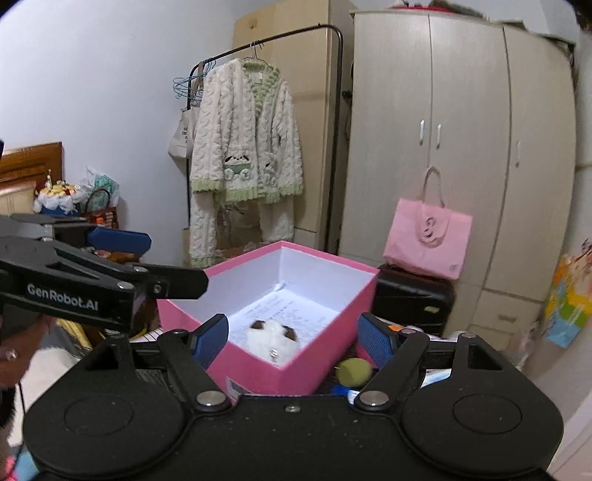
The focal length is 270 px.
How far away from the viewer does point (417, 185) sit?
1.02 metres

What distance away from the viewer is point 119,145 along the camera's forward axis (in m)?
1.17

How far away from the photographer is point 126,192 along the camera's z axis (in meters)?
1.30

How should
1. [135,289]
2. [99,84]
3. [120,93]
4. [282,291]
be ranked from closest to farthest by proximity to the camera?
[135,289] → [282,291] → [99,84] → [120,93]

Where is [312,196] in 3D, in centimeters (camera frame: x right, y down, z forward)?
(10.4, -31.5, 139.2)

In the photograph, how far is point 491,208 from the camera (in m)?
0.89

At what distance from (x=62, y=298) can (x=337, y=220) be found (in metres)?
1.37

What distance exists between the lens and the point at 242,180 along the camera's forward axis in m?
1.10

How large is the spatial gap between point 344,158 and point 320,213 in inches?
12.55

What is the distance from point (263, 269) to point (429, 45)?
1135mm

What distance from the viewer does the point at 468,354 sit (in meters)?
0.07

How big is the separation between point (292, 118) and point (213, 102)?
0.40 meters

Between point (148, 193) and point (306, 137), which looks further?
point (148, 193)

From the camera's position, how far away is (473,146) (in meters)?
0.85

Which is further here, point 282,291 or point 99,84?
point 99,84

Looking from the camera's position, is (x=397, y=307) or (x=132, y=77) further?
(x=132, y=77)

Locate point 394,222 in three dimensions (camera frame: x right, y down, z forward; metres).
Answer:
(0.404, -0.139, 1.024)

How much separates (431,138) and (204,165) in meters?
0.91

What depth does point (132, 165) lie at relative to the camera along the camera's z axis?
50.26 inches

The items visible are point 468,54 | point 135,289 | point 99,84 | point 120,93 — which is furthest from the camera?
point 120,93

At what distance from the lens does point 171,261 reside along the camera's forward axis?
1.65 m

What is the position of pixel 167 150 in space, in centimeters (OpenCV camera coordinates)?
(-73.0, -62.7, 141.5)

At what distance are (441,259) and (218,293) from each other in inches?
32.68
